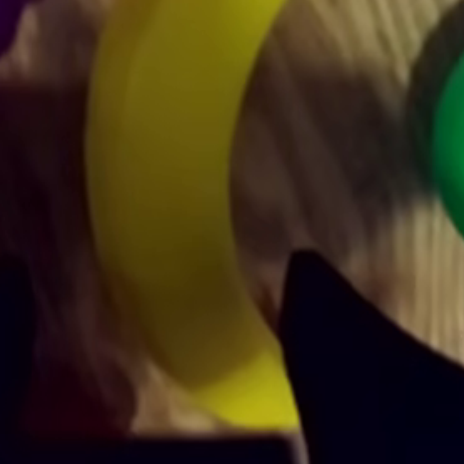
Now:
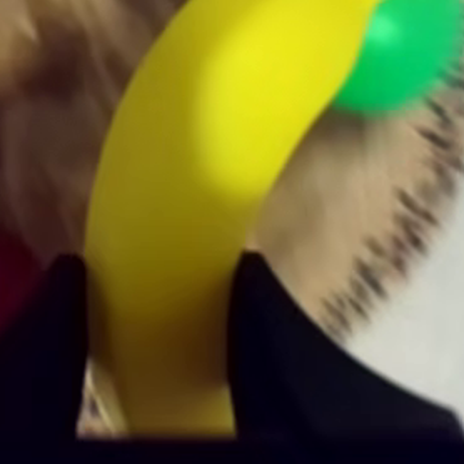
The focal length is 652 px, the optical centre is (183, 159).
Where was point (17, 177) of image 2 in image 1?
[93, 316]
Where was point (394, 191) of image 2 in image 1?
out of view
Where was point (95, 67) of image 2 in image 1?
hidden
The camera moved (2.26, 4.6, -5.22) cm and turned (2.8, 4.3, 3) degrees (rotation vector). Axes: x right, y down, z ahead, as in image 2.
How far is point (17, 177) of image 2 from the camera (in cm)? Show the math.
In image 1: (93, 316)
Lens distortion: too large to triangulate
Depth by eye ≈ 21.9 cm
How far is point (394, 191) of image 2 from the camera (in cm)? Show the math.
In image 1: out of view, so can't triangulate
Depth by eye ≈ 24.0 cm
